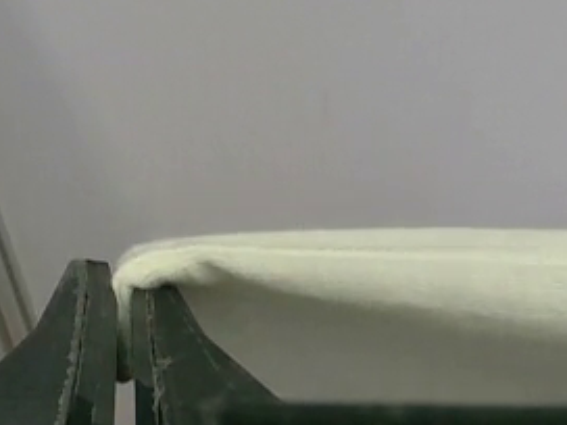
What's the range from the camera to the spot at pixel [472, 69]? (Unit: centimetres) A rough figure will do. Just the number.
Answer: 47
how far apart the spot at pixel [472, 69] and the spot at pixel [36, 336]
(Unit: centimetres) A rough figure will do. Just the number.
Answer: 40
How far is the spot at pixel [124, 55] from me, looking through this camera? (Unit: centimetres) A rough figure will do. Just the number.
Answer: 50
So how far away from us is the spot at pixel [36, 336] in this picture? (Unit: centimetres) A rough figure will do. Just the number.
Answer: 10
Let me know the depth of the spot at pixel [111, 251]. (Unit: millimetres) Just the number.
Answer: 586
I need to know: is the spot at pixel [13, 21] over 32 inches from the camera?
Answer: no
